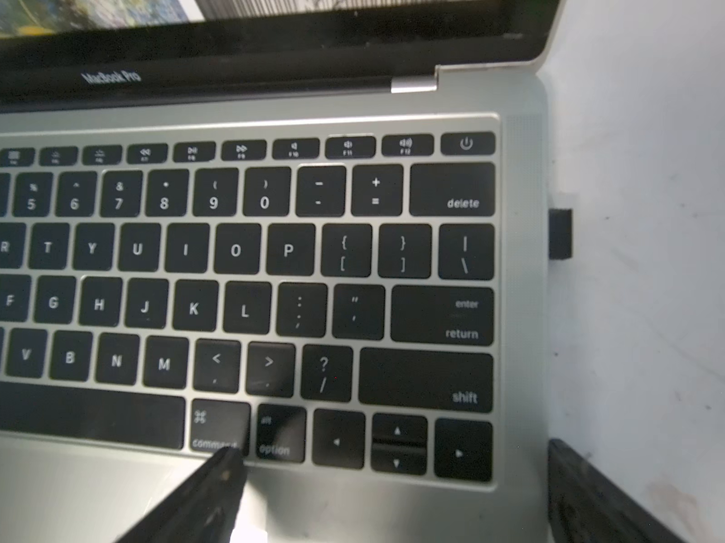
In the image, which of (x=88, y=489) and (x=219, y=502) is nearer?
(x=219, y=502)

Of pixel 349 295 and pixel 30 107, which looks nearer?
pixel 349 295

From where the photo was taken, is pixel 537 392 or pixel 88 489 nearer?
pixel 537 392

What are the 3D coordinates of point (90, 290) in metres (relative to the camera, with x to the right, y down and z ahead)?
(-0.099, 0.007, 0.118)

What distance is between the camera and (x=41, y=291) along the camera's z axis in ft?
0.40

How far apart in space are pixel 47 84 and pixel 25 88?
13 millimetres

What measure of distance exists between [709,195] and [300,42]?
0.443 feet

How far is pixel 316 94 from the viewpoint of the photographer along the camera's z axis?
0.11 meters

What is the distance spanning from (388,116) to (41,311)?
0.14 metres

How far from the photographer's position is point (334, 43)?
9.8cm

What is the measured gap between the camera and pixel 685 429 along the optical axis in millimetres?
83

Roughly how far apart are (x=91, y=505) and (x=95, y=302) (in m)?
0.07

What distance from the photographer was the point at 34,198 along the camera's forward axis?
0.13 m

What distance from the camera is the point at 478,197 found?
0.313 feet

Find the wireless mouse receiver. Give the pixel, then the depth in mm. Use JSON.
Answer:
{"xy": [561, 234], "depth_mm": 94}

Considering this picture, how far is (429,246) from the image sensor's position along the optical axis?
0.315 ft

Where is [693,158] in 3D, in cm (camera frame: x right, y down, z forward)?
(10.5, -3.3, 9.1)

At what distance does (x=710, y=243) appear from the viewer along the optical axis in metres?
0.09
